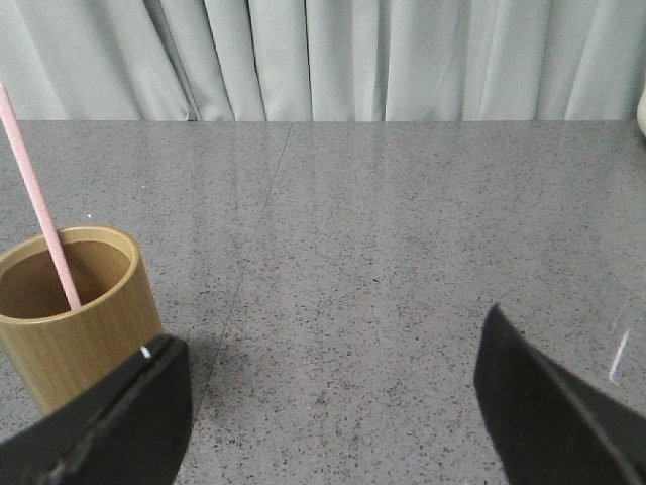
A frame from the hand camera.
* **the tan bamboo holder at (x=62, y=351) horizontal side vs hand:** left
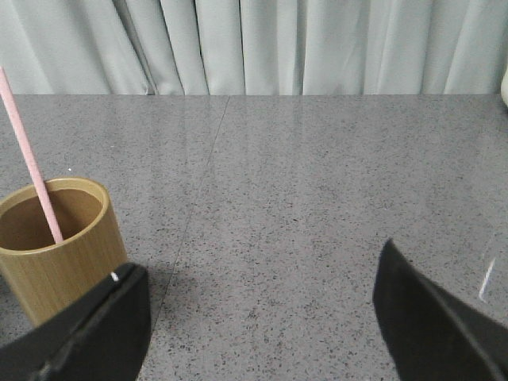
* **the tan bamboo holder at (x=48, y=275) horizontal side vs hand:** left
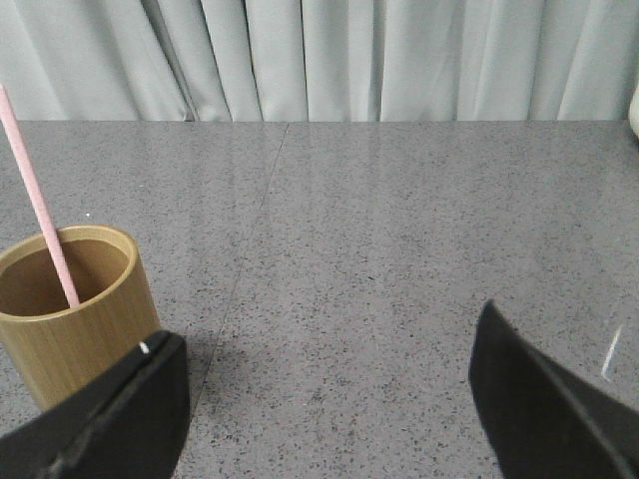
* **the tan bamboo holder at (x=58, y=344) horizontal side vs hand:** left
